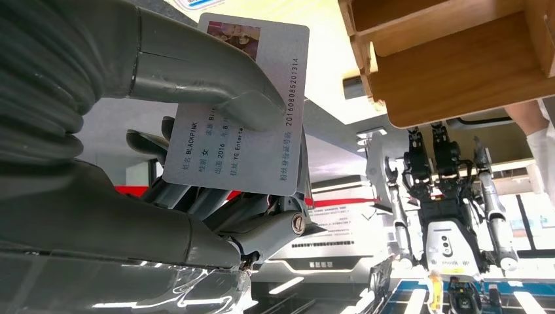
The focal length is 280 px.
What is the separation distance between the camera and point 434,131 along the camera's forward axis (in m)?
2.086

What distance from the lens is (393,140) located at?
149.81 inches

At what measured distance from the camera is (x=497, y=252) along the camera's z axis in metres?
1.673

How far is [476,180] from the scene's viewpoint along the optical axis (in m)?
1.903

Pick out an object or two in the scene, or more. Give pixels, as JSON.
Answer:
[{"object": "white ID card", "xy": [265, 154]}, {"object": "wooden holder", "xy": [451, 62]}]

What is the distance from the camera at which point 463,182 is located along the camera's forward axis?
190.5cm
